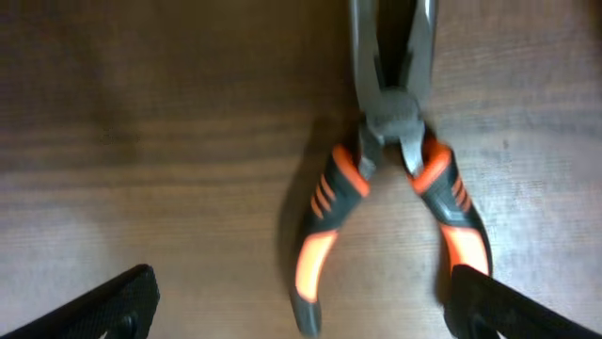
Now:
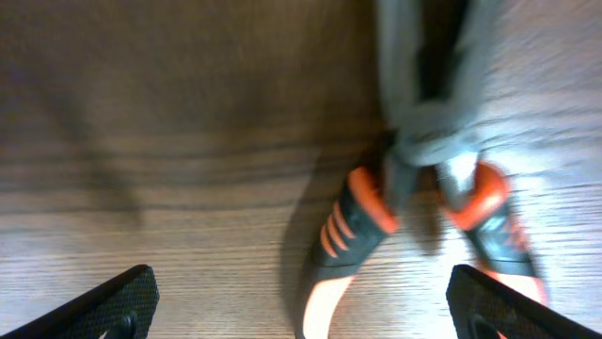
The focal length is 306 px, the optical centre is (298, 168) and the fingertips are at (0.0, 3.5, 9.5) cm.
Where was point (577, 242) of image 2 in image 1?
[508, 207]
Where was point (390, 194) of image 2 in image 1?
[363, 164]
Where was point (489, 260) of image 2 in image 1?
[442, 220]
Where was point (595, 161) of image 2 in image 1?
[516, 142]
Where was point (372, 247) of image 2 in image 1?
[350, 207]
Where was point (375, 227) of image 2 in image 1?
[353, 190]
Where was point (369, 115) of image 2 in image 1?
[345, 104]
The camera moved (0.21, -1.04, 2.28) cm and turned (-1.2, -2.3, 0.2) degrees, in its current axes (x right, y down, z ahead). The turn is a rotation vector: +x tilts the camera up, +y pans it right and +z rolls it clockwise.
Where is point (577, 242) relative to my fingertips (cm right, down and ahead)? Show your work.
In image 1: (508, 207)
Lens distortion: small
Without the rotation = (508, 207) rotated by (1.2, 2.3, -0.2) degrees = (526, 201)
Disparity in x = 526 - 577 = -51 px
Pixels from centre = 526 - 298 = 228 px
Depth = (focal length * move right - pixels from centre * move ahead) / disparity = (306 * 0.21 - 228 * 2.28) / (-51) = (64.26 - 519.84) / (-51) = -455.58 / (-51) = 8.9 cm
Right of the camera = (x - centre x) * depth / focal length = (577 - 298) * 8.9 / 306 = 8.1 cm
Down from the camera = (y - centre y) * depth / focal length = (242 - 168) * 8.9 / 306 = 2.2 cm
Offset = (right, down, depth) - fingertips = (8.1, 2.2, 8.9) - (0.0, 3.5, 9.5) = (8.1, -1.3, -0.6) cm
Between the fingers? no
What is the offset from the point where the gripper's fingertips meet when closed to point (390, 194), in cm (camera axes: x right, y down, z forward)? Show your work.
In image 1: (363, 164)
Lens distortion: small
Without the rotation = (363, 164) rotated by (1.2, 2.3, -0.2) degrees = (376, 157)
Disparity in y = 157 - 194 = -37 px
Pixels from centre = 157 - 168 = -11 px
Depth = (focal length * move down - pixels from centre * move ahead) / disparity = (306 * (-1.04) - (-11) * 2.28) / (-37) = (-318.24 - (-25.08)) / (-37) = -293.16 / (-37) = 7.9 cm
Right of the camera = (x - centre x) * depth / focal length = (390 - 298) * 7.9 / 306 = 2.4 cm
Down from the camera = (y - centre y) * depth / focal length = (194 - 168) * 7.9 / 306 = 0.7 cm
Offset = (right, down, depth) - fingertips = (2.4, 0.7, 7.9) - (0.0, 3.5, 9.5) = (2.4, -2.8, -1.6) cm
Between the fingers? no
